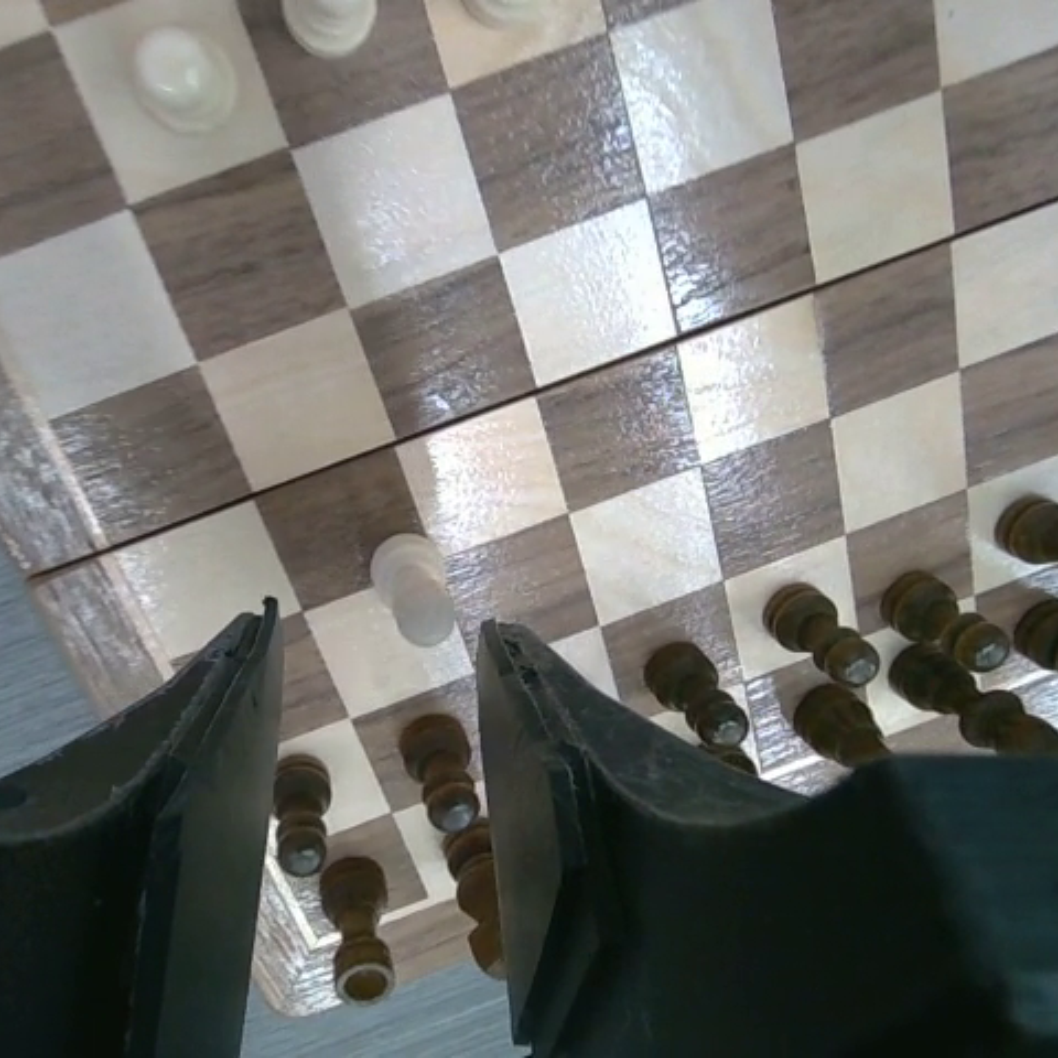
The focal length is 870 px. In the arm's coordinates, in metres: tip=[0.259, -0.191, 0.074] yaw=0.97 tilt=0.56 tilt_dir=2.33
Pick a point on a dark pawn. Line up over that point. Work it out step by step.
Dark pawn: at (801, 616)
Going straight down, the gripper lands at: (363, 567)
Offset right in the image ~ 0.099 m
Offset up in the image ~ -0.014 m
Image right, in the arm's axes = (cos(yaw), sin(yaw)) = (cos(0.97), sin(0.97)) = (0.565, 0.825)
Image up, in the arm's axes = (-sin(yaw), cos(yaw)) = (-0.825, 0.565)
Move = offset right * image right + offset up * image up = 0.099 * (0.565, 0.825) + (-0.014) * (-0.825, 0.565) = (0.067, 0.074) m
New position = tip + move = (0.259, -0.191) + (0.067, 0.074) = (0.326, -0.117) m
Distance to move = sqrt(0.067**2 + 0.074**2) = 0.100 m
Lined up before the move (within 0.02 m)? 0.100 >= 0.02, so no
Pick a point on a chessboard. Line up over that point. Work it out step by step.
Chessboard: at (673, 307)
Going straight down, the gripper lands at: (363, 567)
Offset right in the image ~ 0.063 m
Offset up in the image ~ 0.053 m
Image right, in the arm's axes = (cos(yaw), sin(yaw)) = (cos(0.97), sin(0.97)) = (0.565, 0.825)
Image up, in the arm's axes = (-sin(yaw), cos(yaw)) = (-0.825, 0.565)
Move = offset right * image right + offset up * image up = 0.063 * (0.565, 0.825) + 0.053 * (-0.825, 0.565) = (-0.008, 0.082) m
New position = tip + move = (0.259, -0.191) + (-0.008, 0.082) = (0.251, -0.109) m
Distance to move = sqrt((-0.008)**2 + 0.082**2) = 0.082 m
Lined up before the move (within 0.02 m)? 0.082 >= 0.02, so no
